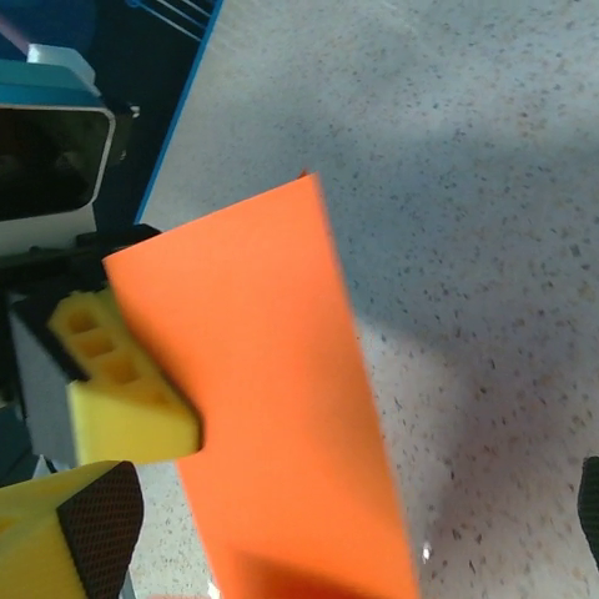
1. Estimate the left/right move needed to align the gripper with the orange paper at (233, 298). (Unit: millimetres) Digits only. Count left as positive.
32
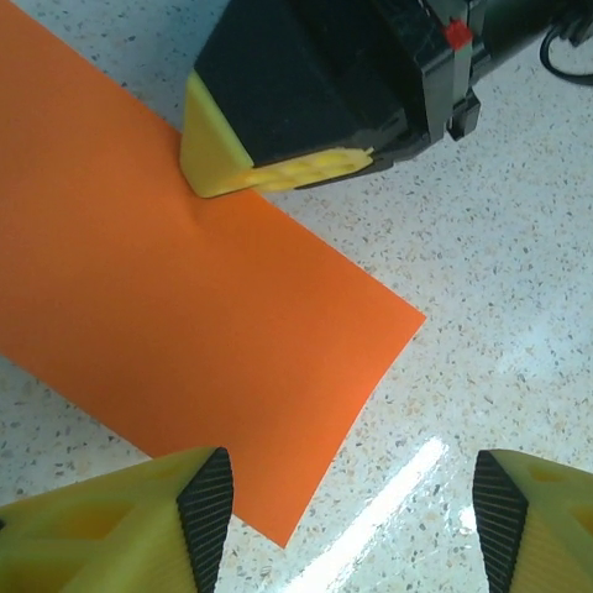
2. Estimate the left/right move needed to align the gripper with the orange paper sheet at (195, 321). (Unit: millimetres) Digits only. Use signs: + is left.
58
